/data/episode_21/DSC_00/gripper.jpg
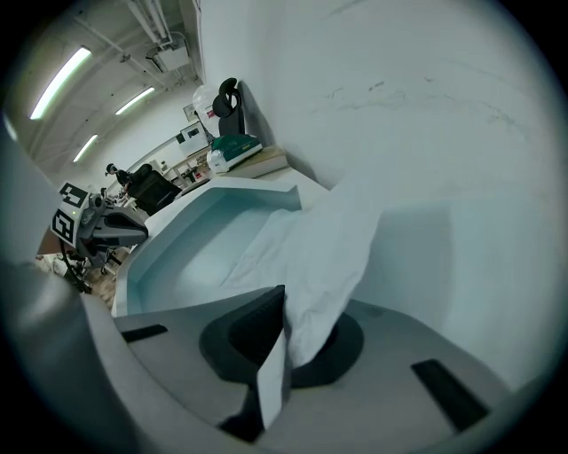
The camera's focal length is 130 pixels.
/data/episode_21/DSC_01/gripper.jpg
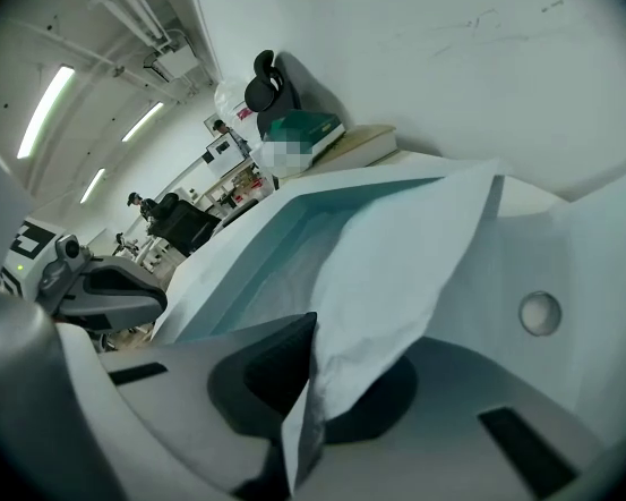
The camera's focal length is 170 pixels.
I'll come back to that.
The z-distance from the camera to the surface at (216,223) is 1.572 metres.
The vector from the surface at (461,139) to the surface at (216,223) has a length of 1.832 metres.
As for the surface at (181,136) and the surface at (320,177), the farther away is the surface at (181,136).
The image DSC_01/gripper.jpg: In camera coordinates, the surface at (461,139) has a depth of 0.175 metres.
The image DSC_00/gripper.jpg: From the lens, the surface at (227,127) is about 0.638 metres away.
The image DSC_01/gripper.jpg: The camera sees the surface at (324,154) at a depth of 0.277 metres.
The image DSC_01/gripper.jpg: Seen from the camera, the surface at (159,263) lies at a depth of 3.458 metres.
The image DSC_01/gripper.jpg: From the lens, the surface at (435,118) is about 0.188 metres away.
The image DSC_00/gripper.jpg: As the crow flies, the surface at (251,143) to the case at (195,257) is 0.353 metres.
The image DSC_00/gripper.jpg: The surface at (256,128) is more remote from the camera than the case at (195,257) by 0.386 metres.
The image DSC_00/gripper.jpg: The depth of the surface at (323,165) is 0.307 metres.
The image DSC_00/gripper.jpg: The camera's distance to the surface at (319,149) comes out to 0.292 metres.
